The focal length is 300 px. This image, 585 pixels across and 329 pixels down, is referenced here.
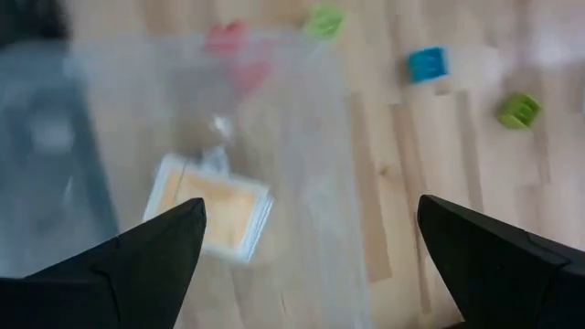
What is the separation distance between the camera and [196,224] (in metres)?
0.095

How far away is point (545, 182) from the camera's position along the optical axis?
37.0 centimetres

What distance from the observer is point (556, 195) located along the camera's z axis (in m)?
0.374

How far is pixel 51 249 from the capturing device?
283 mm

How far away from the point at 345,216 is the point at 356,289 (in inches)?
3.41

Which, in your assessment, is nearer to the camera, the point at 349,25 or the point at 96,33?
the point at 96,33

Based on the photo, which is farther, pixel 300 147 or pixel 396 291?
pixel 396 291

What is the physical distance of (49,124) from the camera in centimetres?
27.5

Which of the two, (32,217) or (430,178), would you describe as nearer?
(32,217)

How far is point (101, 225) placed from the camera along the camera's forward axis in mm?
289

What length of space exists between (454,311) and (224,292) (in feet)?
0.912

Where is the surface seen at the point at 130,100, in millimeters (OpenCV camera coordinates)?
(-155, -60, 286)

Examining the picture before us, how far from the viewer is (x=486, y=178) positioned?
0.356 m

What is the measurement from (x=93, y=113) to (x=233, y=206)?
6.48 inches

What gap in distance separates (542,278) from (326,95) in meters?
0.272

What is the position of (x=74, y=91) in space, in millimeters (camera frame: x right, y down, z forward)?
(-203, -66, 278)

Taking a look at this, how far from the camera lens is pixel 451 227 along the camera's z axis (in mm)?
92
